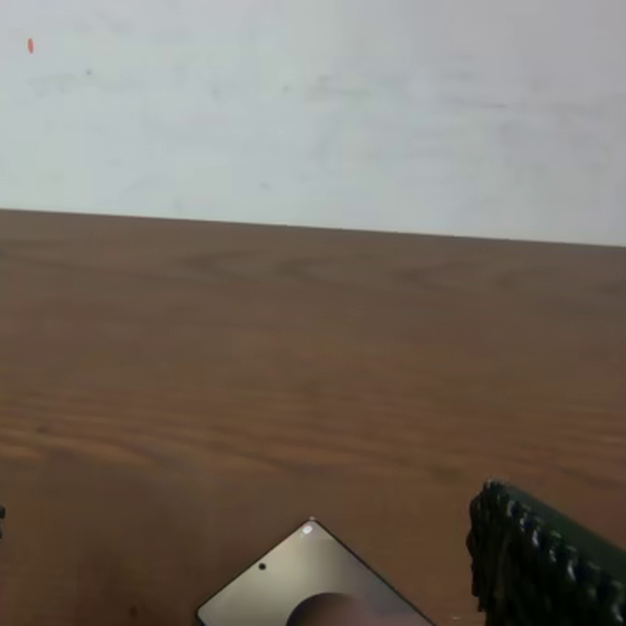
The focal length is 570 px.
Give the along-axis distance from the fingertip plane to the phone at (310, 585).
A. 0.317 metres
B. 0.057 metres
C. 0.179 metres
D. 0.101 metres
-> D
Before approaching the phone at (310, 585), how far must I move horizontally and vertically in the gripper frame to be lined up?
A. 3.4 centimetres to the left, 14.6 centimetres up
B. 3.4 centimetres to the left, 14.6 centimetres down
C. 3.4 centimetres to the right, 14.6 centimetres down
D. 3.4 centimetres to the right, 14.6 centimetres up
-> C
